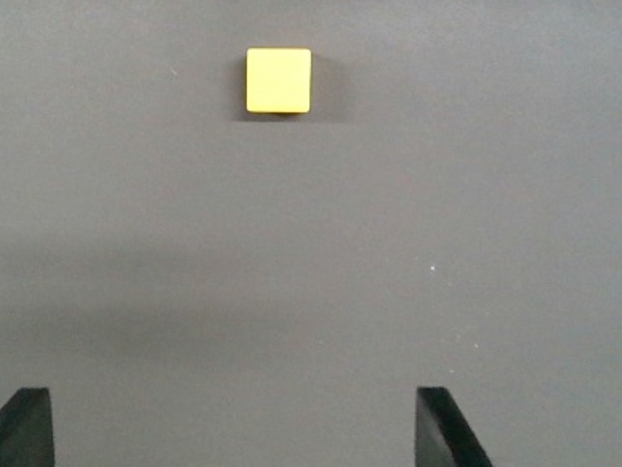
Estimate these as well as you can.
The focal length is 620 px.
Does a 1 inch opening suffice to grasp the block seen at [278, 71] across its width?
no
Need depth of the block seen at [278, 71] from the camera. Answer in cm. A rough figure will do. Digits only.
49
